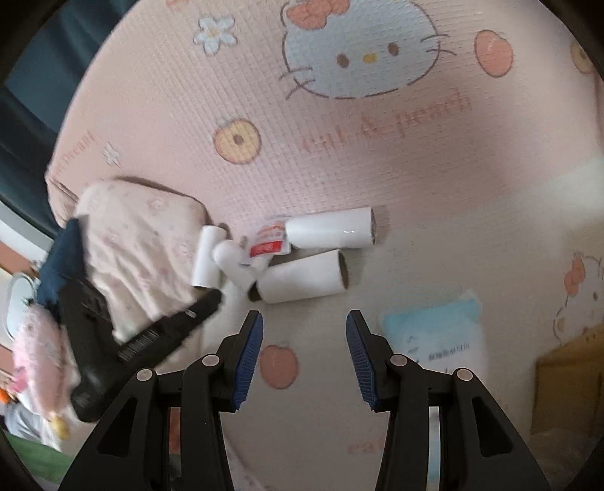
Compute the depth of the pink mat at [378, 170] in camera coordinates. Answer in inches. 9.4 inches.
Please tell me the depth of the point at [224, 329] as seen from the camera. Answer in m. Somewhere near 0.313 metres.
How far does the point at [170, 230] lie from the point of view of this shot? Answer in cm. About 35.7 centimetres.
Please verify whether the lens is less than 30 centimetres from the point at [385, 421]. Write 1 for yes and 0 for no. 1
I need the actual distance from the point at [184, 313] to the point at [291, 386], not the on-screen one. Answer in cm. It comes to 14.2 centimetres.
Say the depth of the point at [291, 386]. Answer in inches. Roughly 9.2 inches.
